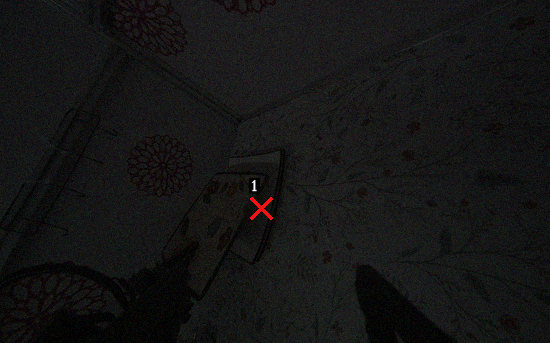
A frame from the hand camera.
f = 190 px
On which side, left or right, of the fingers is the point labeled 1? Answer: Left
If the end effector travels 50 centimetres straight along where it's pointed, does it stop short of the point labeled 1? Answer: No
